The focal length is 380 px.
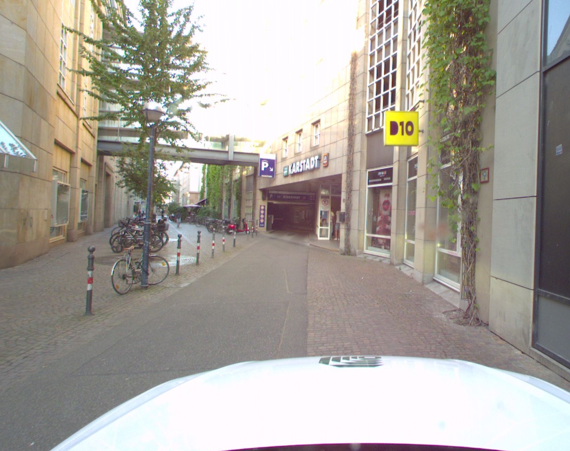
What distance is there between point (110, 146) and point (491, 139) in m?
23.9

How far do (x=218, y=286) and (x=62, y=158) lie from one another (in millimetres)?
11475

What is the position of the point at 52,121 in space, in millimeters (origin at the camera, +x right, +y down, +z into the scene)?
(-7431, -3362, 13729)

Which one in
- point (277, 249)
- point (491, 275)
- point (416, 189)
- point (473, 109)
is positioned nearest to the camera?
point (491, 275)

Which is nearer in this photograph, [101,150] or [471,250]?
[471,250]

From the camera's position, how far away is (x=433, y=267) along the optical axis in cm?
841

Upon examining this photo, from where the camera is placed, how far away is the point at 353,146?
47.9ft

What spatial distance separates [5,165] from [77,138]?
872 cm

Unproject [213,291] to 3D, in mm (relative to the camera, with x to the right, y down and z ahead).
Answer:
(-1380, 1330, 8228)

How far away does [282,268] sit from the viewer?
11061 mm

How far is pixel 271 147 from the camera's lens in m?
26.2

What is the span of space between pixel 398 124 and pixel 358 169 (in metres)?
5.55

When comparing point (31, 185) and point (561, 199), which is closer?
point (561, 199)

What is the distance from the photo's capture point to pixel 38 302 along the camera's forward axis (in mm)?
7264

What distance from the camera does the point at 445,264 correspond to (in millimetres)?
8359

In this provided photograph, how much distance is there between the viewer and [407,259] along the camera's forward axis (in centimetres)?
1089

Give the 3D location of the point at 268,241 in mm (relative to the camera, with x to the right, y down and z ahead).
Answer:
(-725, 868, 21339)

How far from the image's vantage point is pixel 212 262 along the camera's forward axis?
13.3 m

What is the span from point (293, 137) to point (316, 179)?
159 inches

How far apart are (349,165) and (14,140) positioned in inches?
395

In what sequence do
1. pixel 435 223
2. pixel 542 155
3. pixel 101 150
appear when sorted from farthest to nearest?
pixel 101 150 > pixel 435 223 > pixel 542 155

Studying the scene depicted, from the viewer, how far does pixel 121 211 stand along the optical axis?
4971 cm

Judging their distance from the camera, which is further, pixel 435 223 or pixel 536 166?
pixel 435 223
